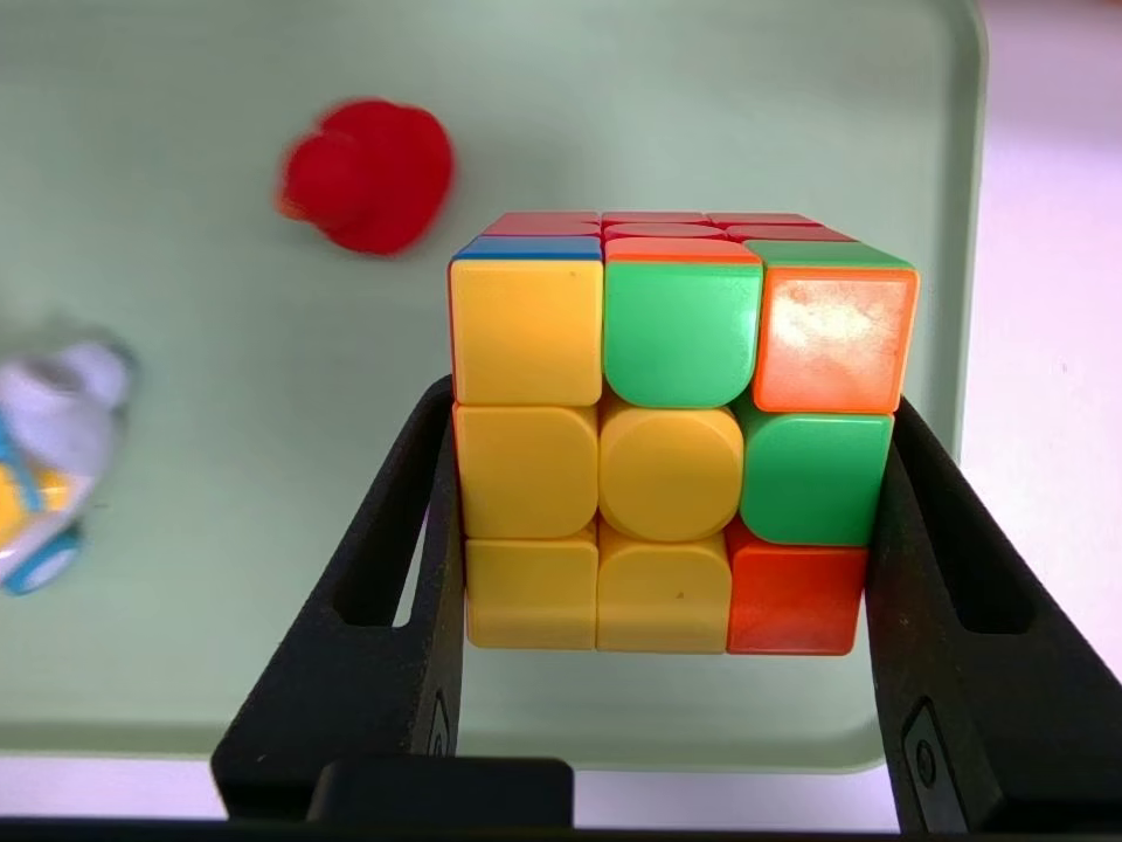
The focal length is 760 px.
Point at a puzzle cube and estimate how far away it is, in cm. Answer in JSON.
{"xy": [670, 439], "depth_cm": 10.6}
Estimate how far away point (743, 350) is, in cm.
10.1
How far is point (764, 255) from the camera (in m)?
0.101
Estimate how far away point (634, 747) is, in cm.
27.0
